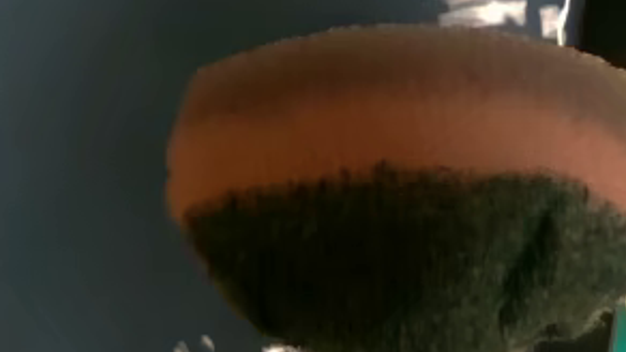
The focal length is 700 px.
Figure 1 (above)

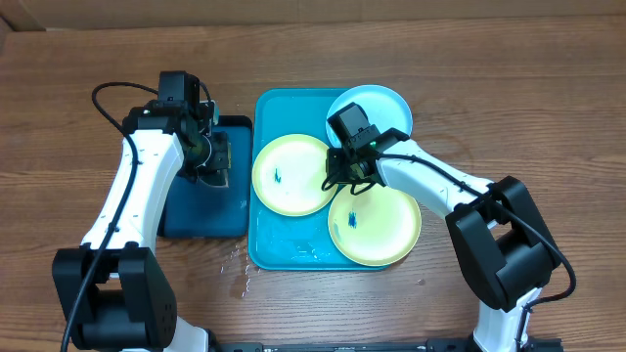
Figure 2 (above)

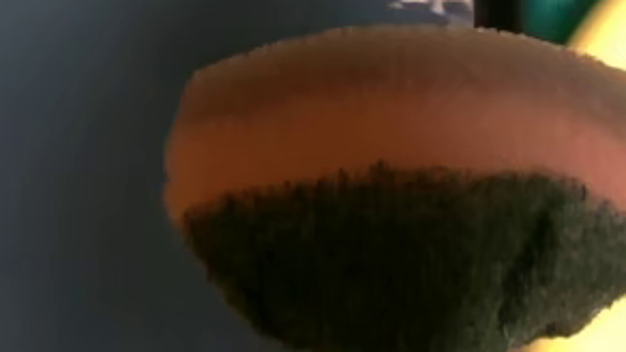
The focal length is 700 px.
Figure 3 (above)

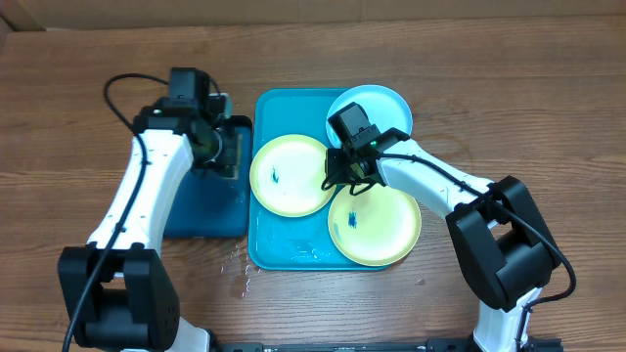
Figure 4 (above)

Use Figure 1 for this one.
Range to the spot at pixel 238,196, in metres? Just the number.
0.07
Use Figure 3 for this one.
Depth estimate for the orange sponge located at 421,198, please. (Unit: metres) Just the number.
0.06
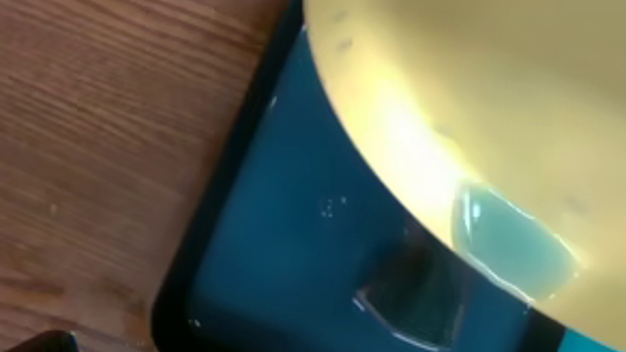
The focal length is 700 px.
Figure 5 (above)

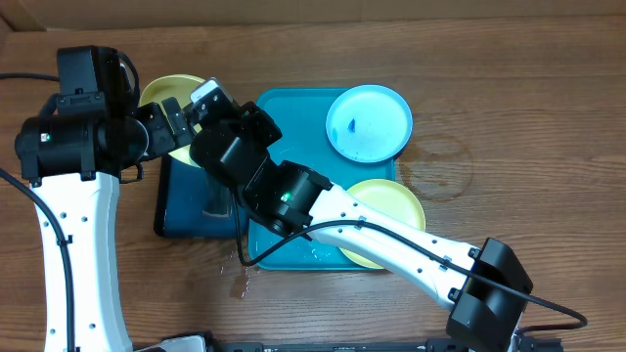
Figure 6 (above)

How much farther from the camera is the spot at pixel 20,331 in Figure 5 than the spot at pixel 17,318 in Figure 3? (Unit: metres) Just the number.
0.18
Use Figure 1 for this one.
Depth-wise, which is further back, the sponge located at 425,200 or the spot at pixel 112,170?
spot at pixel 112,170
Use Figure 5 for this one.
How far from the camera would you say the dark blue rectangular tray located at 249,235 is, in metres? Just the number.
0.37
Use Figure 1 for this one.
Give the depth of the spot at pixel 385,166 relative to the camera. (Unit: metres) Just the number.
0.06
